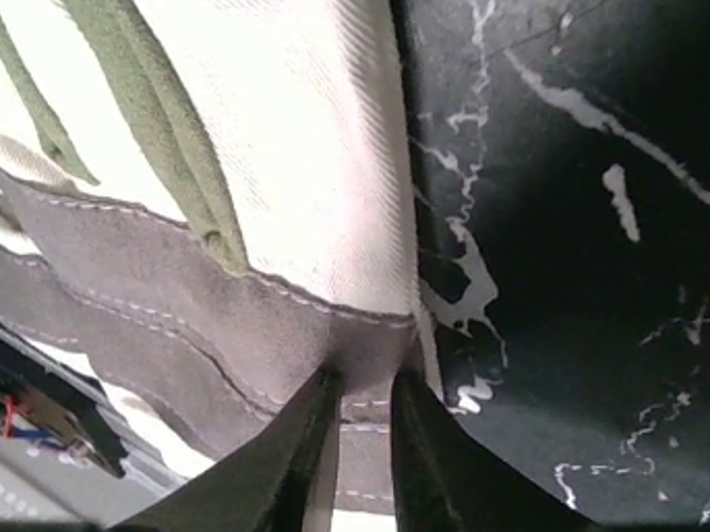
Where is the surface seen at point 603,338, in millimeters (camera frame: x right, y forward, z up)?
(34, 112, -10)

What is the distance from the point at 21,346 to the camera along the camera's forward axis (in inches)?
14.43

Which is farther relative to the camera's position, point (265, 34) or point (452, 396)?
point (452, 396)

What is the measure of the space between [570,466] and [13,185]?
0.136 m

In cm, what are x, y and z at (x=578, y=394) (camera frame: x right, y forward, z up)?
(3.5, 12.5, -2.0)

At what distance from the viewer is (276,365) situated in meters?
0.160

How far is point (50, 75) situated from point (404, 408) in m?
0.086

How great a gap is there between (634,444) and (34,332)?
7.21 inches

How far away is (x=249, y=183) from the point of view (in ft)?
0.405

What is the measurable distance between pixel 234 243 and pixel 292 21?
5.3cm

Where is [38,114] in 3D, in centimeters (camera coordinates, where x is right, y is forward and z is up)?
(-6.2, 16.0, 2.9)

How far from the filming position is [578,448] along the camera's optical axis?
5.39 inches

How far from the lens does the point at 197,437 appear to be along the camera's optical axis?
219 millimetres

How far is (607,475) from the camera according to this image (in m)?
0.137

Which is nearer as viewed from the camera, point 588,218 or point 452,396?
point 588,218

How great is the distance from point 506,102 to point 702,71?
0.076 feet

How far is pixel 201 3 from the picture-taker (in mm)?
100

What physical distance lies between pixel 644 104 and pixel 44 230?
0.151 metres

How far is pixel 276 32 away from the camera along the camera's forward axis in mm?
96

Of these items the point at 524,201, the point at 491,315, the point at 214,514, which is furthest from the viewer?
the point at 491,315

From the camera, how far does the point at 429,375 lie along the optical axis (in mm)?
139

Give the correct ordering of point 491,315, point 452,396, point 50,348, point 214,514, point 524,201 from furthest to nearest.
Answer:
point 50,348, point 452,396, point 491,315, point 524,201, point 214,514

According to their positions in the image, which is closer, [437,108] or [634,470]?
[437,108]
